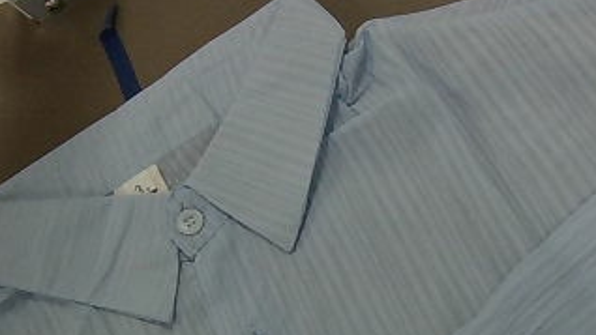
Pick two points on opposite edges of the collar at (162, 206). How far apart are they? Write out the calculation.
Physical span ≈ 17.4 cm
Edge pixels: (36, 293), (334, 88)
Span in pixels = √((334 - 36)² + (293 - 88)²) = 362 px
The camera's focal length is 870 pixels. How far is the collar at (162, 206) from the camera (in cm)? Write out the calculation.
Depth = focal length · physical span / span in pixels = 870 · 17.4 / 362 = 41.8 cm
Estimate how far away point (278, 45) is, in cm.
39.5
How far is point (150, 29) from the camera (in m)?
0.437
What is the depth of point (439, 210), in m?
0.358
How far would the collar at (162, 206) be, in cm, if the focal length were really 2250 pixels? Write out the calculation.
Depth = focal length · physical span / span in pixels = 2250 · 17.4 / 362 = 108.1 cm
